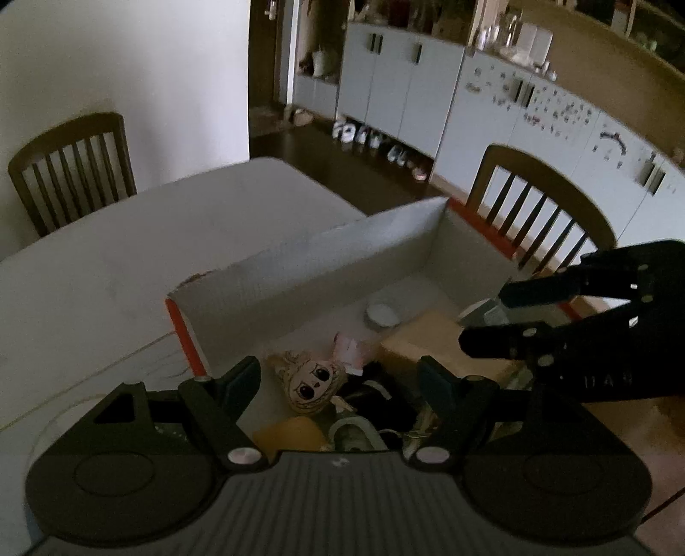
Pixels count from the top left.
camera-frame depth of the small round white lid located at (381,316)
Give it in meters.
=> I'd estimate 0.327m.
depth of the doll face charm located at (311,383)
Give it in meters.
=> I'd estimate 0.225m.
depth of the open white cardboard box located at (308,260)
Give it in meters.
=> I'd estimate 0.251m.
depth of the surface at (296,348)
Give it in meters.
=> I'd estimate 0.291m.
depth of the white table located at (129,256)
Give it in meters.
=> I'd estimate 0.343m.
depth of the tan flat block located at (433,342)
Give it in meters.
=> I'd estimate 0.247m.
